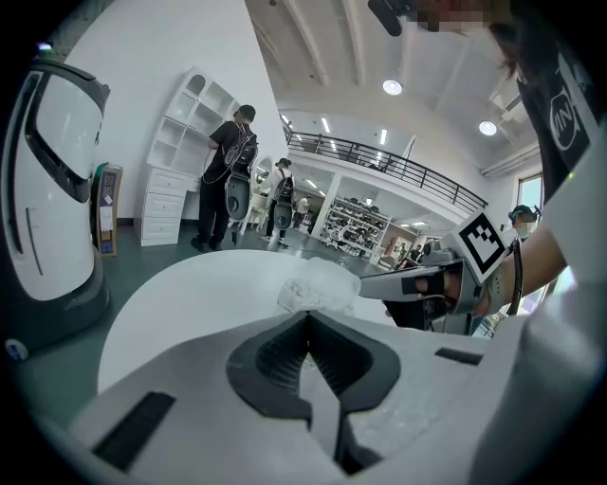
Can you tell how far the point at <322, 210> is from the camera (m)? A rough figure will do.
4.85 m from the camera.
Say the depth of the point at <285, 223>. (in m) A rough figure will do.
The camera is 2.72 m from the point at <285, 223>.
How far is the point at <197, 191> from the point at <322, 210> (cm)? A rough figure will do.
roughly 400 cm
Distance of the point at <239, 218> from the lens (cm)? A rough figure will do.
Roughly 143 cm from the viewpoint.
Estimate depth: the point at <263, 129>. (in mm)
It's roughly 2186 mm from the lens.
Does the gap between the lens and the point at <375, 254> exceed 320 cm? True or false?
True
